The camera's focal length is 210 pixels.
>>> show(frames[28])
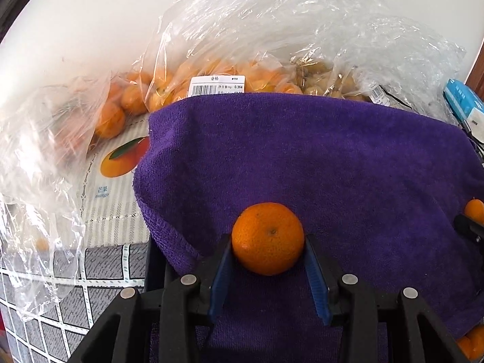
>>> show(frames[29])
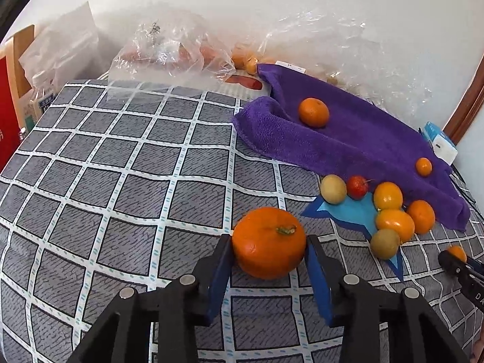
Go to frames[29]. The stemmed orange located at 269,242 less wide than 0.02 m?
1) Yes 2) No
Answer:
2) No
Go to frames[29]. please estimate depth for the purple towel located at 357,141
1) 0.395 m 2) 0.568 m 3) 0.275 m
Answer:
3) 0.275 m
